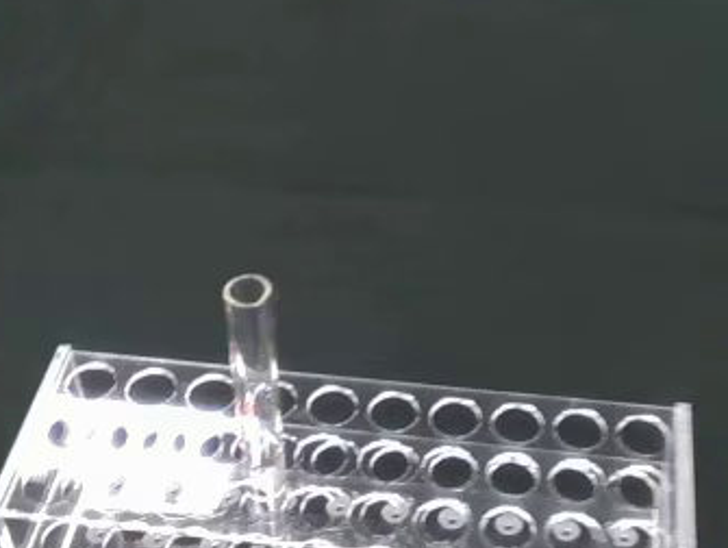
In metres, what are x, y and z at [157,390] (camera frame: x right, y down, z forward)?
(-0.083, 0.047, 0.539)

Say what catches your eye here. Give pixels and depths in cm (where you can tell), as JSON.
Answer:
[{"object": "test tube", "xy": [250, 381], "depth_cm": 47.1}, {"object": "clear rack", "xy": [359, 512]}]

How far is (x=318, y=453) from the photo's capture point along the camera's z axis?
0.524 m

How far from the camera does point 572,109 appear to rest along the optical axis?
766mm

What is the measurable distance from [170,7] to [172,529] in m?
0.432

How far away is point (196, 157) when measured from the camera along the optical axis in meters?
0.742

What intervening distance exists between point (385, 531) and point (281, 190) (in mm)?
263

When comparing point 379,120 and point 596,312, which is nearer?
point 596,312

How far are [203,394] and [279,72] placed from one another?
11.73 inches

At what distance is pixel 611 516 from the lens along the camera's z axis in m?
0.508

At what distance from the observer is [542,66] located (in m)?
0.799

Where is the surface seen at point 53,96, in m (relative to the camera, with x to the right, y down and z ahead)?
(-0.180, -0.103, 0.784)

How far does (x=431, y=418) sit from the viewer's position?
1.691ft

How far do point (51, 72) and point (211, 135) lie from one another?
0.117 metres

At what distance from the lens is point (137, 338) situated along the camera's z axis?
25.32 inches

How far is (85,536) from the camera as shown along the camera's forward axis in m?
0.526

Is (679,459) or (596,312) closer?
(679,459)

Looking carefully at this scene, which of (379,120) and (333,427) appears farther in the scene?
(379,120)
